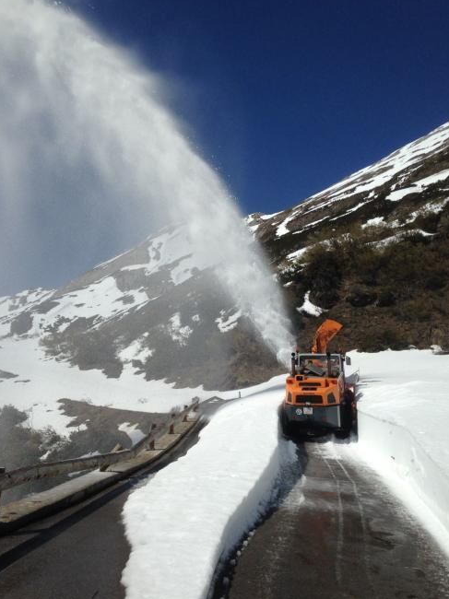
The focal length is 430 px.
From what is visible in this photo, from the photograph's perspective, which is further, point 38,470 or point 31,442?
point 31,442

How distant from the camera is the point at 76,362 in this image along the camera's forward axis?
55.4m

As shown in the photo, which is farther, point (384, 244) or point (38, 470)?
point (384, 244)

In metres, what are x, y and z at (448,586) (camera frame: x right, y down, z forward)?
(2.15, 2.76, 4.15)

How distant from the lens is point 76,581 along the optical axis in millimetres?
3934

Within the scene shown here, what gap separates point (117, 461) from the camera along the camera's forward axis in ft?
29.2

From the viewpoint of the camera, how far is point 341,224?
49922 mm

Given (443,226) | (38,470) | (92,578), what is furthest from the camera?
(443,226)

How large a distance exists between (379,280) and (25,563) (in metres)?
36.0

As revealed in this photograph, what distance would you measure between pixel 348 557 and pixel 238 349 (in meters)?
33.5

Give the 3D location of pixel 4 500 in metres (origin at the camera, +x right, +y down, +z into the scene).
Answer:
(-9.77, 8.94, 19.14)

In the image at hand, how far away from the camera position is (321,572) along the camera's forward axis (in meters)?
4.38

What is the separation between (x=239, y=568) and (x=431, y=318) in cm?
3067

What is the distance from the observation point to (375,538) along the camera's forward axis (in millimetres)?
5372

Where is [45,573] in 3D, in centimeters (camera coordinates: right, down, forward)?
(-169, 259, 408)

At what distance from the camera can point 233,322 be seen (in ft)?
139

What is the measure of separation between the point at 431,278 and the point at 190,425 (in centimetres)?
2486

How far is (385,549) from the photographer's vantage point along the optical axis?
16.5 feet

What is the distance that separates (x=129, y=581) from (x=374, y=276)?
36.5 m

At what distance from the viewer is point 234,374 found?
3510 centimetres

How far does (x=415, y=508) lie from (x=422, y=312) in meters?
27.7

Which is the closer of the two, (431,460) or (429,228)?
(431,460)

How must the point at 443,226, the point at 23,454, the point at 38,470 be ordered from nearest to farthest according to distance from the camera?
the point at 38,470
the point at 23,454
the point at 443,226
